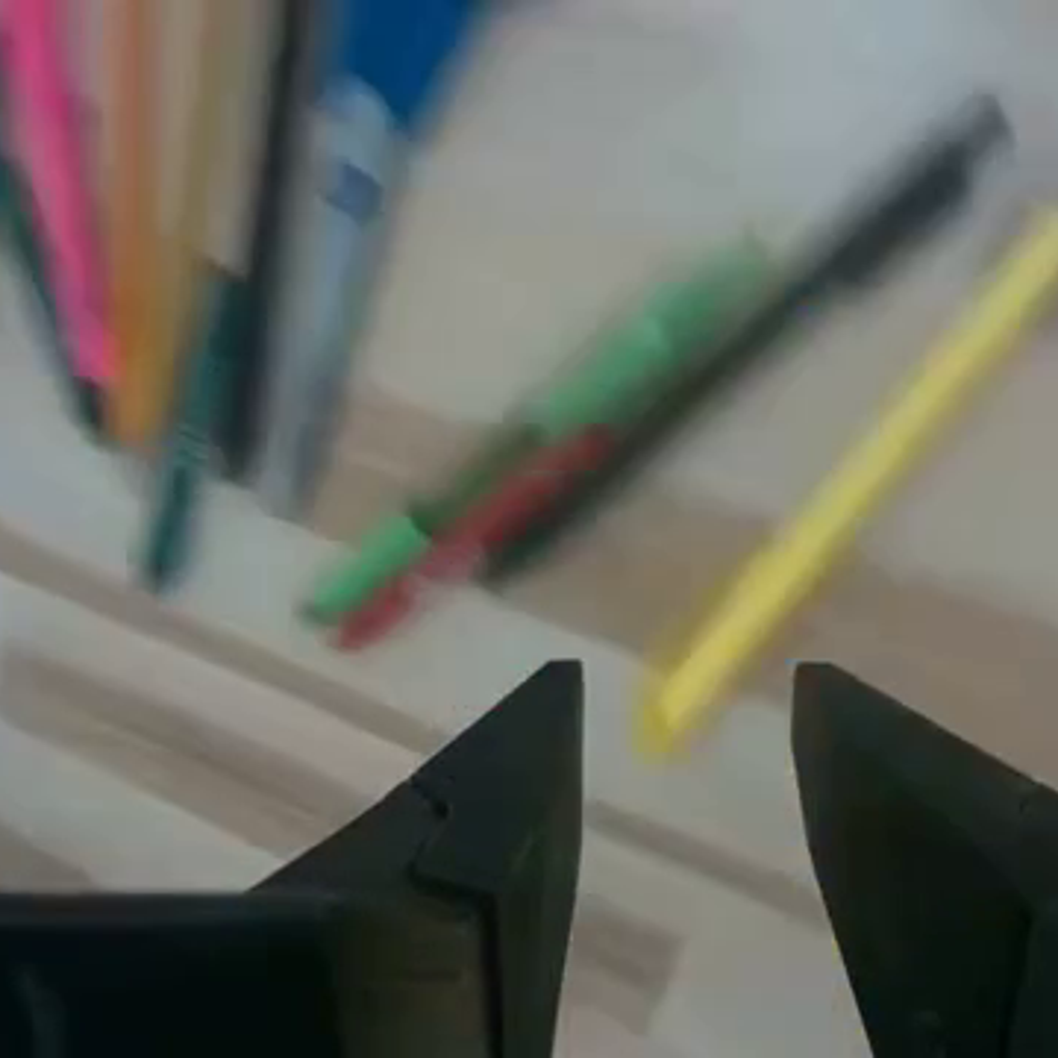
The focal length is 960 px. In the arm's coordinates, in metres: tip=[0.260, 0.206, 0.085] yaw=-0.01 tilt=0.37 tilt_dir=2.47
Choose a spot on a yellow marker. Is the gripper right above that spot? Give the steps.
Yellow marker: pixel (862, 486)
Going straight down, the gripper lands at: (784, 563)
Error right in the image: about 0.016 m
Error up in the image: about 0.017 m
Image right, in the arm's axes = (cos(yaw), sin(yaw)) = (cos(-0.01), sin(-0.01)) = (1.000, -0.010)
Image up, in the arm's axes = (-sin(yaw), cos(yaw)) = (0.010, 1.000)
Move = error right * image right + error up * image up = 0.016 * (1.000, -0.010) + 0.017 * (0.010, 1.000) = (0.016, 0.017) m
Goal = tip + move = (0.260, 0.206) + (0.016, 0.017) = (0.276, 0.223) m
Distance to move = sqrt(0.016^2 + 0.017^2) = 0.023 m
Lined up (within 0.02 m)? 0.023 >= 0.02, so no
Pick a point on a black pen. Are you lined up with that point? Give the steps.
Black pen: pixel (906, 207)
Going straight down, the gripper lands at: (784, 563)
Error right in the image: about 0.022 m
Error up in the image: about 0.074 m
Image right, in the arm's axes = (cos(yaw), sin(yaw)) = (cos(-0.01), sin(-0.01)) = (1.000, -0.010)
Image up, in the arm's axes = (-sin(yaw), cos(yaw)) = (0.010, 1.000)
Move = error right * image right + error up * image up = 0.022 * (1.000, -0.010) + 0.074 * (0.010, 1.000) = (0.023, 0.074) m
Goal = tip + move = (0.260, 0.206) + (0.023, 0.074) = (0.283, 0.280) m
Distance to move = sqrt(0.023^2 + 0.074^2) = 0.077 m
Lined up (within 0.02 m)? 0.077 >= 0.02, so no
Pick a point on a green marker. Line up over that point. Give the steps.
Green marker: pixel (542, 442)
Going straight down, the gripper lands at: (784, 563)
Error right in the image: about -0.056 m
Error up in the image: about 0.025 m
Image right, in the arm's axes = (cos(yaw), sin(yaw)) = (cos(-0.01), sin(-0.01)) = (1.000, -0.010)
Image up, in the arm's axes = (-sin(yaw), cos(yaw)) = (0.010, 1.000)
Move = error right * image right + error up * image up = -0.056 * (1.000, -0.010) + 0.025 * (0.010, 1.000) = (-0.056, 0.026) m
Goal = tip + move = (0.260, 0.206) + (-0.056, 0.026) = (0.204, 0.232) m
Distance to move = sqrt((-0.056)^2 + 0.026^2) = 0.062 m
Lined up before the move (within 0.02 m)? 0.062 >= 0.02, so no
